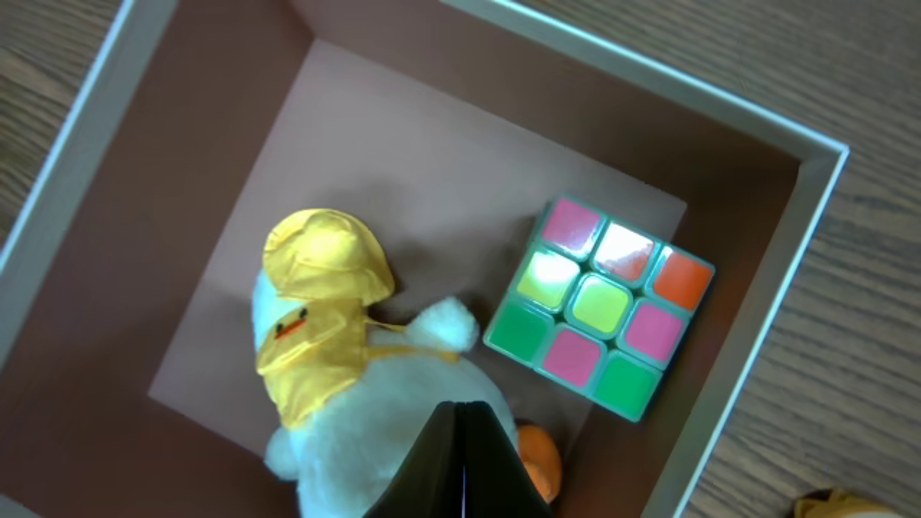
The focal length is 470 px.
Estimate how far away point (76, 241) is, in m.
0.146
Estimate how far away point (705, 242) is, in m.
0.168
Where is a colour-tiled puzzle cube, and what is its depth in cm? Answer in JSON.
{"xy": [609, 285], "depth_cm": 15.0}
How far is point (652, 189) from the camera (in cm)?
20.7
